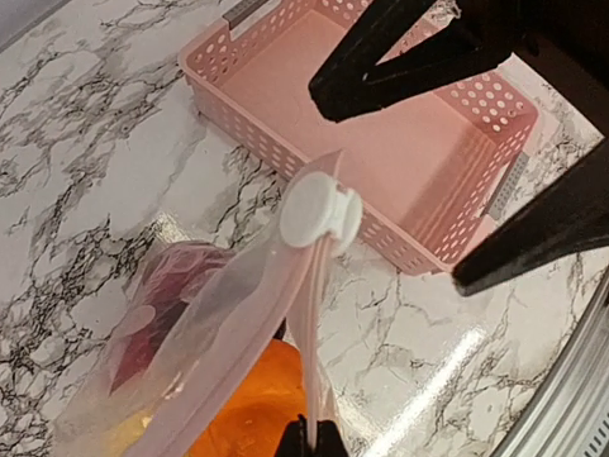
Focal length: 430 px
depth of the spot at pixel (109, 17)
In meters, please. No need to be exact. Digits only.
0.43
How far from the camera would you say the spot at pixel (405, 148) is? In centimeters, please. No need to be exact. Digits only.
42
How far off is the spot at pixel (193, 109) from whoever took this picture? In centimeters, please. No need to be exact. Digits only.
41
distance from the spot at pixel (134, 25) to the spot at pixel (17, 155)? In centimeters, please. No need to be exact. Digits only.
20
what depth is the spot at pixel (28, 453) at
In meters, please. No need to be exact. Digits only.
0.30
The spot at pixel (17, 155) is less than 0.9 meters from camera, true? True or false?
true
